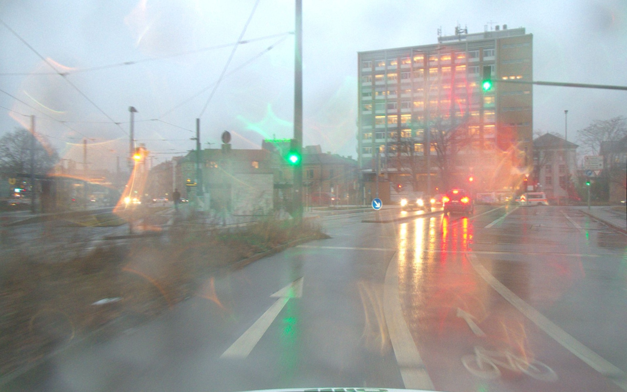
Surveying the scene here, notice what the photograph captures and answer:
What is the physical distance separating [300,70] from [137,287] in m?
12.8

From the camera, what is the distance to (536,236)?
55939 mm

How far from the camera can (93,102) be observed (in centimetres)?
2268

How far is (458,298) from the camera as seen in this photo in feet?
26.4

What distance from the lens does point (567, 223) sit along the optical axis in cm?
5487

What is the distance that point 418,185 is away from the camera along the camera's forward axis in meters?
28.0

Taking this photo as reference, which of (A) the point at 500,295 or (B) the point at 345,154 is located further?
(B) the point at 345,154

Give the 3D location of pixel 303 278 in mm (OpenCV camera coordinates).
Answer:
(-277, 1473, 9469)

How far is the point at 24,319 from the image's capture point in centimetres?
527

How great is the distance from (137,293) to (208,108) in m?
18.3

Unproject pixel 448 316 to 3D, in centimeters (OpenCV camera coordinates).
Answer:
(168, 153, 683)

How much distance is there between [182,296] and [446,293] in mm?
4060

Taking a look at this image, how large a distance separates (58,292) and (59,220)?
1.90 m

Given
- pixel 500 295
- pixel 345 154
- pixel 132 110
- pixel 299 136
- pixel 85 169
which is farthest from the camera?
pixel 345 154

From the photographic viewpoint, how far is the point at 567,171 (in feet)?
180

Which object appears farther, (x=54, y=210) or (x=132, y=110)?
(x=132, y=110)

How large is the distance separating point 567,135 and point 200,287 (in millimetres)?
54590

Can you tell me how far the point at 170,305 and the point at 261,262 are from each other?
4.86 metres

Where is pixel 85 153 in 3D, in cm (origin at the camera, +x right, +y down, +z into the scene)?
(-1003, -163, 2267)

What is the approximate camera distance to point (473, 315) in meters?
6.89

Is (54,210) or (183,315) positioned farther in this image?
(54,210)

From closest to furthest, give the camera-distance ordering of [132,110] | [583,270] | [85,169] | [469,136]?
[85,169] < [132,110] < [583,270] < [469,136]

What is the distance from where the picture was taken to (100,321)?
5.58m
